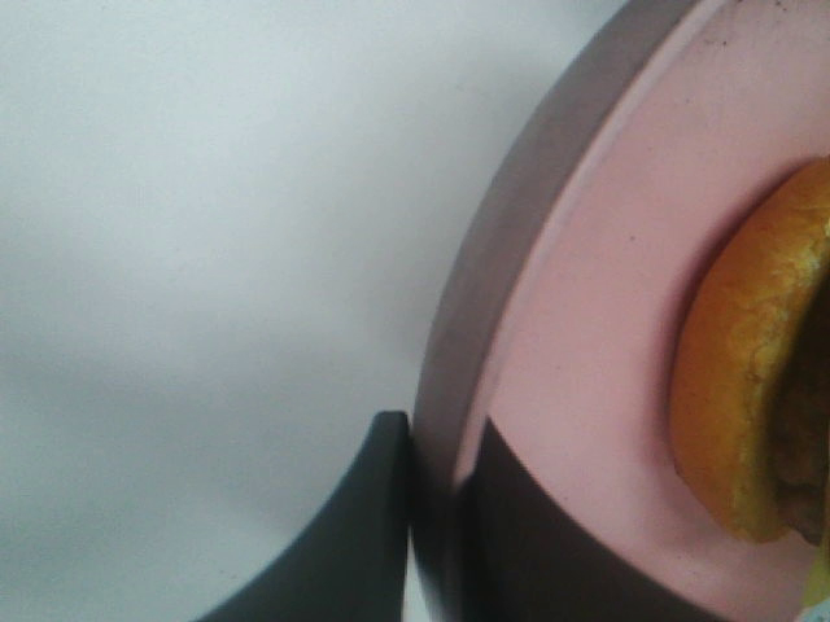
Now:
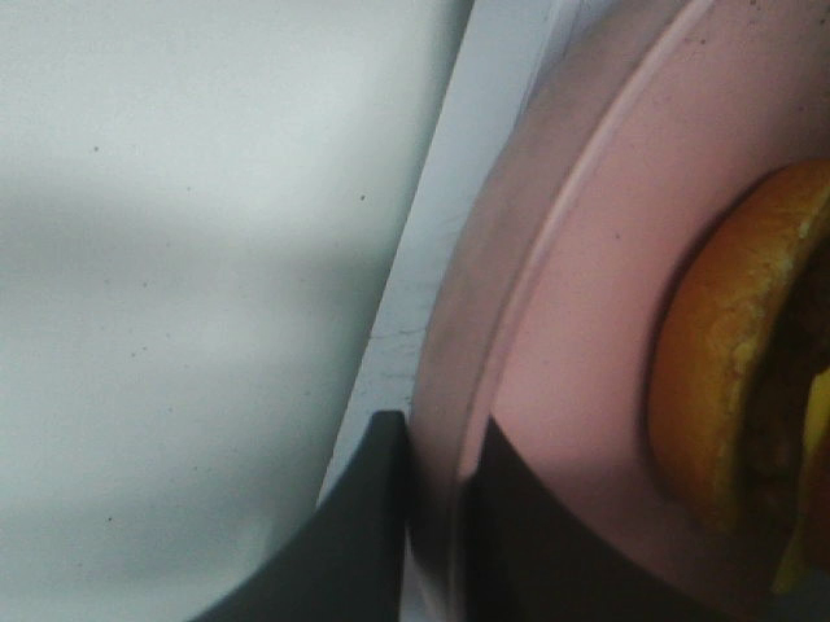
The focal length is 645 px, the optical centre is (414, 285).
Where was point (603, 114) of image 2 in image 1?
moved
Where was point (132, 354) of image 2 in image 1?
hidden
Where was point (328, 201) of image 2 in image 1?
hidden
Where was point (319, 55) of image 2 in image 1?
hidden
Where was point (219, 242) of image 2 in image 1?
hidden
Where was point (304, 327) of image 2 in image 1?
hidden
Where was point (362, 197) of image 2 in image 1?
hidden
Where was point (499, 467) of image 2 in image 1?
on the gripper
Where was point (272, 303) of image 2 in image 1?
hidden
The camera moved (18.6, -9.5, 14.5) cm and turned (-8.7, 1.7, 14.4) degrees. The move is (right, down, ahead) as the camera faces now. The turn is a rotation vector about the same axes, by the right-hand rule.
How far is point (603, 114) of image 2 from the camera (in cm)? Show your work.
Same point in image 1: it moved, so can't triangulate
Estimated depth ≈ 7.6 cm
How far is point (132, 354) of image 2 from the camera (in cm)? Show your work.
Same point in image 1: hidden, so can't triangulate
Estimated depth ≈ 16.9 cm
